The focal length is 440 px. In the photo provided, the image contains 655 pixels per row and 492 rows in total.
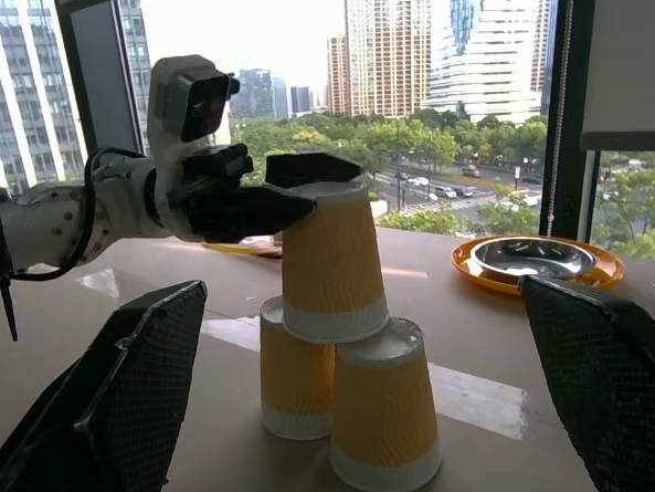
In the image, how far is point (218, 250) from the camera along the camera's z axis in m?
0.695

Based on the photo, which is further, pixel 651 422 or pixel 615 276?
pixel 615 276

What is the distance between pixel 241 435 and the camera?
0.308 metres

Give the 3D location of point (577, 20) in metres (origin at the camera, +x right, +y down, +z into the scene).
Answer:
(0.369, -0.333, 0.643)

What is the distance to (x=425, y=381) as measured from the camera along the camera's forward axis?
10.29 inches

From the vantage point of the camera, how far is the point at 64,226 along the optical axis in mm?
291

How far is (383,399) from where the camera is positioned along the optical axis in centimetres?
25.3

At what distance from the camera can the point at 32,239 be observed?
28.3 cm

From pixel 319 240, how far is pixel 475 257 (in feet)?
1.260

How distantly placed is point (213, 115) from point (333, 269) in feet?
0.401

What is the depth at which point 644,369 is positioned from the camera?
0.064 meters

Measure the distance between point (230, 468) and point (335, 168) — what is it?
0.208 metres

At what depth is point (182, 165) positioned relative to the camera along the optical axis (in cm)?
27.5

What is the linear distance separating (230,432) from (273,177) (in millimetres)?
184

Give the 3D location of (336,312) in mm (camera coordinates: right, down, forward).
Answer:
(5, 38, 252)

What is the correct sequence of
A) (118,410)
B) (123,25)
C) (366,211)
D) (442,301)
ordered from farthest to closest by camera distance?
(123,25), (442,301), (366,211), (118,410)

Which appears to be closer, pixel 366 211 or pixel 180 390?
pixel 180 390

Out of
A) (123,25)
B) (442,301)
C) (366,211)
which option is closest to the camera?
(366,211)

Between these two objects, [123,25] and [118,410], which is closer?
[118,410]

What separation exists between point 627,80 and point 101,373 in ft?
2.589

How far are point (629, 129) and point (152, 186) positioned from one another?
2.292ft

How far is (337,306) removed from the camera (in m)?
0.252

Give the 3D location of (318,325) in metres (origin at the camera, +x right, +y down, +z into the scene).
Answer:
(-0.005, 0.046, 0.255)
